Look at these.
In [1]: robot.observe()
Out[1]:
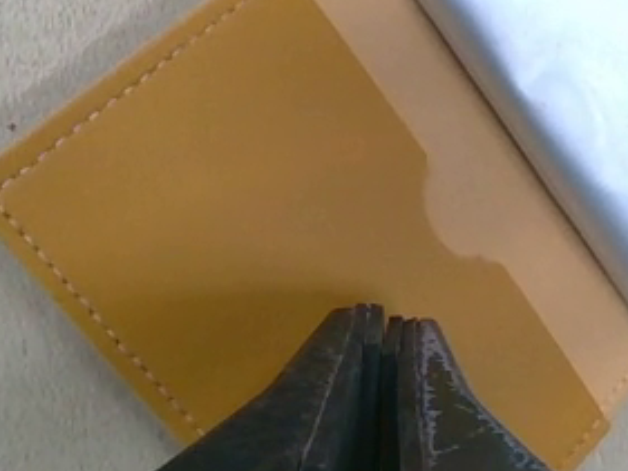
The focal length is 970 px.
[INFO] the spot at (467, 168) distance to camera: 0.166 m.
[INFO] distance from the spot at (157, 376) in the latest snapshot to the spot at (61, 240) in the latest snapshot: 0.024 m.
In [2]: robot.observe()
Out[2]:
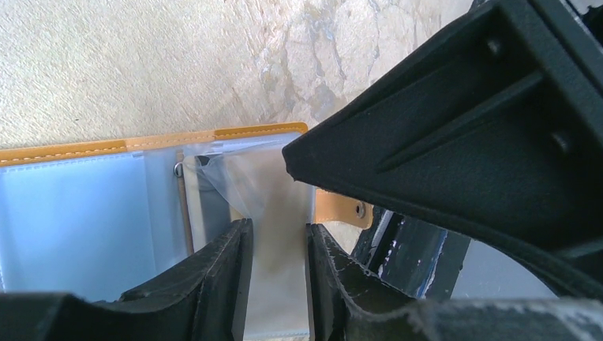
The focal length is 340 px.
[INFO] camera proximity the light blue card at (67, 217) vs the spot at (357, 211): The light blue card at (67, 217).
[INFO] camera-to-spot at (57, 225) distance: 0.126 m.
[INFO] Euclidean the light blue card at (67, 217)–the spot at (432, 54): 0.140 m.
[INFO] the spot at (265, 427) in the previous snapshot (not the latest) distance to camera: 0.098 m.
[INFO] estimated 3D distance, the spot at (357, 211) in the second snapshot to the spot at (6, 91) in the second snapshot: 0.150 m.
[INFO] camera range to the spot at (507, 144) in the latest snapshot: 0.092 m.
